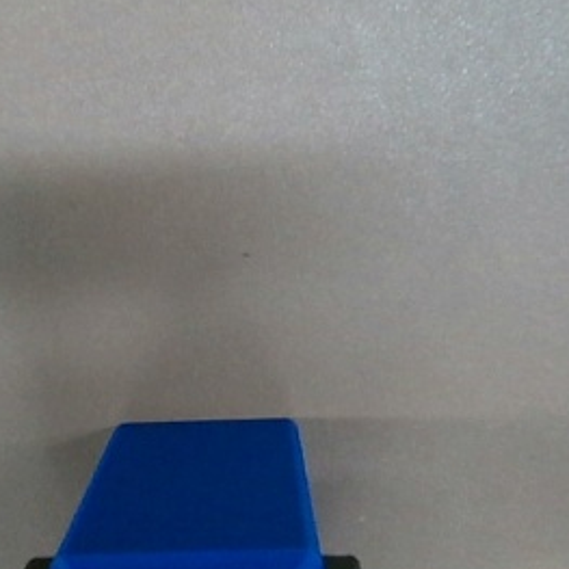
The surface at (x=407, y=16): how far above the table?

The surface at (x=407, y=16) is 0 mm above the table.

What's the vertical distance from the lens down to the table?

The lens's height over the table is 198 mm.

